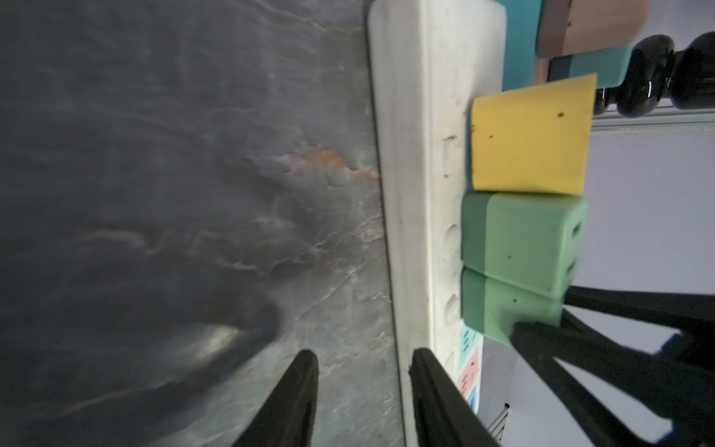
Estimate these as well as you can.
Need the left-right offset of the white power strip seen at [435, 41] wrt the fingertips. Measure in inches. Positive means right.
1.1

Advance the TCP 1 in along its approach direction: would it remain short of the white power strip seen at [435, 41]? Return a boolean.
true

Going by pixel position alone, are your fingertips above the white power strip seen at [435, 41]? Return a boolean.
false

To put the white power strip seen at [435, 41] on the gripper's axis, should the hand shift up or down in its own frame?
up

